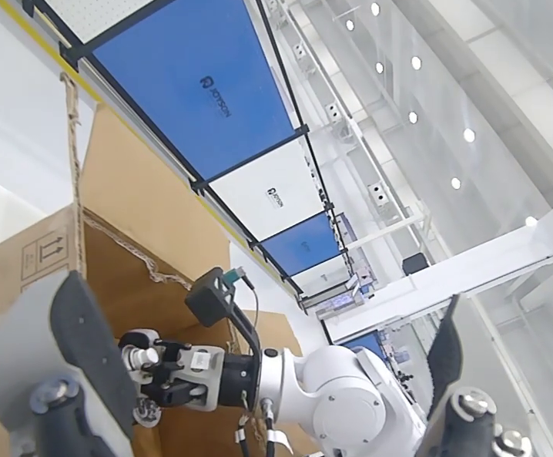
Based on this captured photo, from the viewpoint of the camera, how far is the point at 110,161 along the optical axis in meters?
0.37

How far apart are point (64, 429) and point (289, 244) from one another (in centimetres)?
434.7

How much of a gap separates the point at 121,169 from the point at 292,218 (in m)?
3.69

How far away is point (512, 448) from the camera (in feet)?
0.24

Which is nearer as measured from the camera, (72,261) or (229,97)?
(72,261)

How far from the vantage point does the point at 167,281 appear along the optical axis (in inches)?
17.16

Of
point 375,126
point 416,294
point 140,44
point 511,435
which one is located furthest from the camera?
point 375,126

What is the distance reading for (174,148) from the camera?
2.89 m

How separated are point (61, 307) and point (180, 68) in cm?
261.8

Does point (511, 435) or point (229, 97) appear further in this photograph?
point (229, 97)

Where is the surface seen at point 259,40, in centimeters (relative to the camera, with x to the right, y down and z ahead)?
(-10.7, -117.6, 247.1)

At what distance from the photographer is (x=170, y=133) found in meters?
2.78

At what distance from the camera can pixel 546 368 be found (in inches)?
215.20

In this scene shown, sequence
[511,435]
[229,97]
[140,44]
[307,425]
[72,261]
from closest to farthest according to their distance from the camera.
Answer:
[511,435] < [72,261] < [307,425] < [140,44] < [229,97]

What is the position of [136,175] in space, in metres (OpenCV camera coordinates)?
(-0.150, -0.057, 0.402)

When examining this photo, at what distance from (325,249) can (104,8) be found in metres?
3.42

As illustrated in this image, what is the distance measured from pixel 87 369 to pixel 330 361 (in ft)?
1.05

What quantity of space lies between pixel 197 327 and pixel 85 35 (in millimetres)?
2194

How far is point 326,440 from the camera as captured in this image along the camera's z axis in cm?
33.6

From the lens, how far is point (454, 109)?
20.489ft

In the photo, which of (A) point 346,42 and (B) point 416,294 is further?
(A) point 346,42

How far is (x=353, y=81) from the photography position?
7739mm

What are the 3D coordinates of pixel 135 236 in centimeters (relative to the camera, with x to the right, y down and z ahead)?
(-14.4, 0.8, 37.4)
